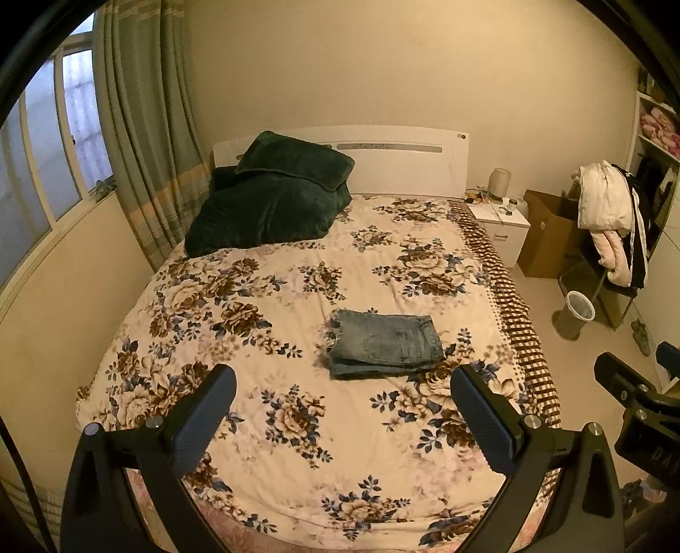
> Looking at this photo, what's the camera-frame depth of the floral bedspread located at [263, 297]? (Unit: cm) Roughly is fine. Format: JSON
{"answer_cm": 100}
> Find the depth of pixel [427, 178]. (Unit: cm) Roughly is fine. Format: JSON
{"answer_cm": 161}
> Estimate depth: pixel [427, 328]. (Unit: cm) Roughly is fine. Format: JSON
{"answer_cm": 75}
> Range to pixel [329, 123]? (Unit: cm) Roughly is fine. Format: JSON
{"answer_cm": 148}
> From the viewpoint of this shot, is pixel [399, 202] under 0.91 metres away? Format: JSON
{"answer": false}
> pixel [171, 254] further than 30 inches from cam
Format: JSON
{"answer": true}
